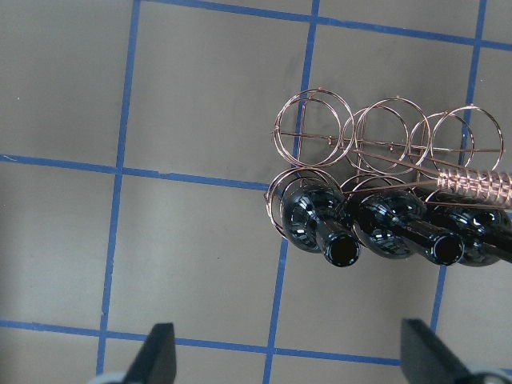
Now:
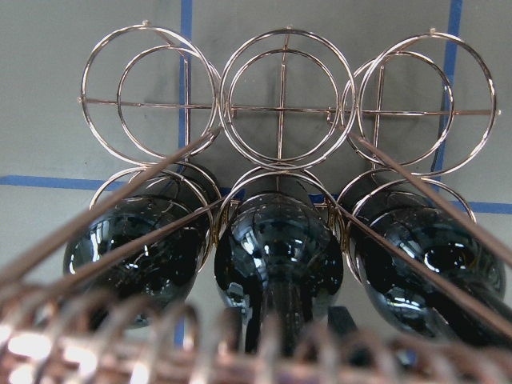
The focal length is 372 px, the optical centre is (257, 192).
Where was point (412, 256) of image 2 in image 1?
[467, 220]
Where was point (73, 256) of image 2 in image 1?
[291, 211]
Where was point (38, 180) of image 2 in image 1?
[191, 178]
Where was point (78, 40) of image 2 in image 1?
[233, 87]
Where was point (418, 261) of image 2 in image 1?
[470, 222]
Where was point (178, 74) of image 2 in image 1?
[297, 113]
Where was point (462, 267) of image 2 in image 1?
[494, 223]
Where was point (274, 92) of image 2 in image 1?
[357, 130]
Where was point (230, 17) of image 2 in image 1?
[334, 81]
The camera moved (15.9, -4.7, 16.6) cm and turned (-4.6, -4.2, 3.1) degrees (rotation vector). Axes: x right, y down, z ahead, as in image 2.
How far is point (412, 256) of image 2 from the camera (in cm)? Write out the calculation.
In image 1: (467, 220)
Lens distortion: small
With the camera's turn undone = (467, 220) rotated by (4.6, 4.2, -3.1) degrees = (505, 178)
Disparity in x = 505 - 412 = 93 px
Pixels from centre = 505 - 257 = 248 px
Depth = (focal length * move right - pixels from centre * move ahead) / disparity = (372 * 15.9 - 248 * 16.6) / 93 = (5914.8 - 4116.8) / 93 = 1798 / 93 = 19.3 cm
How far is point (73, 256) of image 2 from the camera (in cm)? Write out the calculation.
In image 1: (291, 211)
Lens distortion: small
With the camera's turn undone = (291, 211) rotated by (4.6, 4.2, -3.1) degrees = (319, 179)
Disparity in x = 319 - 73 = 246 px
Pixels from centre = 319 - 257 = 62 px
Depth = (focal length * move right - pixels from centre * move ahead) / disparity = (372 * 15.9 - 62 * 16.6) / 246 = (5914.8 - 1029.2) / 246 = 4885.6 / 246 = 19.9 cm
